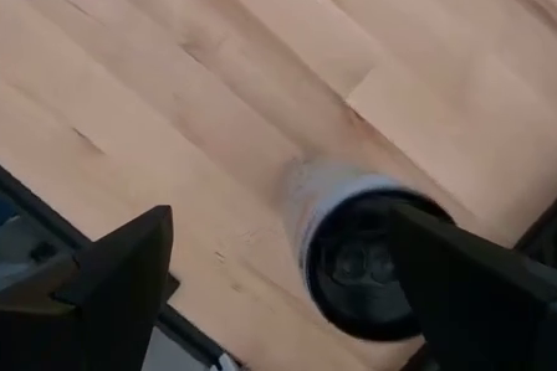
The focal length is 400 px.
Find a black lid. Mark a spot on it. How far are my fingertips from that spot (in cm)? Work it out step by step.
Where the fingertips would meet: pixel (288, 219), depth: about 10.9 cm
Black lid: pixel (353, 284), depth: about 13.3 cm
Forward = object depth - fingertip depth = 13.3 - 10.9 = 2.4 cm
Right of the fingertips: about 2.4 cm
Down from the fingertips: about 2.6 cm
Total distance = sqrt(forward^2 + right^2 + down^2) = sqrt(2.4^2 + 2.4^2 + 2.6^2) = 4.3 cm
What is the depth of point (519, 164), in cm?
28.5
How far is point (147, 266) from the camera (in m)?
0.085
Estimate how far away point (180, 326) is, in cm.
29.5
